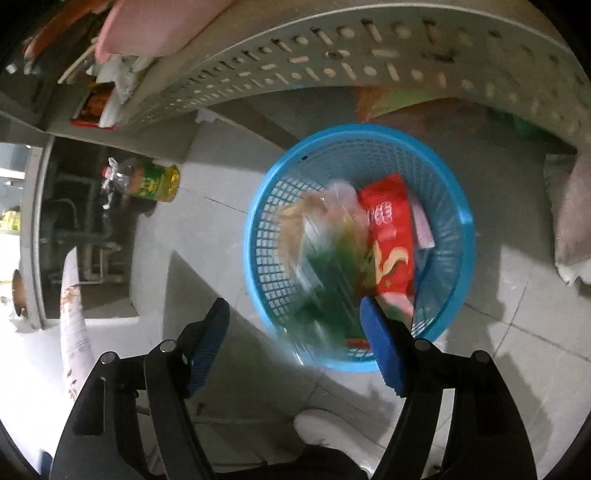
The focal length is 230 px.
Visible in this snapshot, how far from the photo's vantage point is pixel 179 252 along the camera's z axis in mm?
823

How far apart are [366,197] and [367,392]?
0.39m

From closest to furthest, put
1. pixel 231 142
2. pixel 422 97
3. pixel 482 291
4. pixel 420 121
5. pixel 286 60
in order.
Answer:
pixel 286 60
pixel 422 97
pixel 482 291
pixel 420 121
pixel 231 142

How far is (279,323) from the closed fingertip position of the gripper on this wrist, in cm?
13.8

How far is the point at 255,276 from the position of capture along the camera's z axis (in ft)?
0.90

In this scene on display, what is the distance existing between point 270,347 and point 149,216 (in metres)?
1.02

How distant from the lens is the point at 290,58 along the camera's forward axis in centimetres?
9.0

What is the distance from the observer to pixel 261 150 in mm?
582

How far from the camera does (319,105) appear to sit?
46.7cm

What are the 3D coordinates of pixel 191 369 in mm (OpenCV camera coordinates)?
(-36, 45, 66)

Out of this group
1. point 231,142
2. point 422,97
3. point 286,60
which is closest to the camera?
point 286,60

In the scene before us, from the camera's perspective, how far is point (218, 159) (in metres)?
0.70

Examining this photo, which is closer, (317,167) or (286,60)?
(286,60)

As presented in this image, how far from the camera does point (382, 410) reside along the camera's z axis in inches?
13.89

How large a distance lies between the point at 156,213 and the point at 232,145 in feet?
2.11

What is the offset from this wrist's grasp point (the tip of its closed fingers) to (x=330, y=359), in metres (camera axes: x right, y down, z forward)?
(0.037, 0.081, 0.078)

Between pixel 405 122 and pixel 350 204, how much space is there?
196 millimetres

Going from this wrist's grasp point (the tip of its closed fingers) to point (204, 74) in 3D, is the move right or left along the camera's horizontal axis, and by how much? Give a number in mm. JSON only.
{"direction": "left", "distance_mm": 66}

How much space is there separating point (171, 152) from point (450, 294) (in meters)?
1.00

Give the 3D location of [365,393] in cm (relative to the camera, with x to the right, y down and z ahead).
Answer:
(15.2, 31.1, 38.0)

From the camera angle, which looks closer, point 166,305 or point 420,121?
point 420,121

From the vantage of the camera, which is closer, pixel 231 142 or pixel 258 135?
pixel 258 135

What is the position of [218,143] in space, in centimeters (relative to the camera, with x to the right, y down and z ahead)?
(-26.4, -35.6, 71.6)

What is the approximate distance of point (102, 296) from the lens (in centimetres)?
110.9

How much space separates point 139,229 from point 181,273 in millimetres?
687

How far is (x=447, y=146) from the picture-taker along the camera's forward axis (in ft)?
1.02

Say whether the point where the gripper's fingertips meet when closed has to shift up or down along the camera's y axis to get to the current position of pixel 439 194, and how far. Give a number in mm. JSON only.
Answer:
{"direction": "up", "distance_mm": 84}
